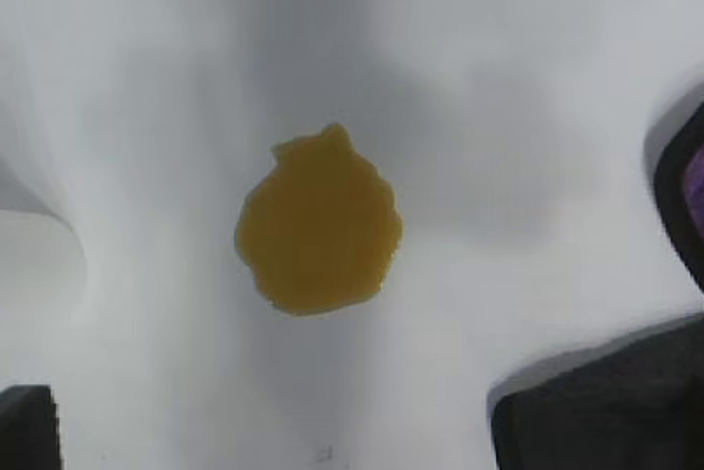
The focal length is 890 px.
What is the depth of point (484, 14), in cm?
30.9
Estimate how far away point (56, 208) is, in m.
0.37
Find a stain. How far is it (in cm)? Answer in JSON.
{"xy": [320, 228], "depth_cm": 32.7}
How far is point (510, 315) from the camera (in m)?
0.30
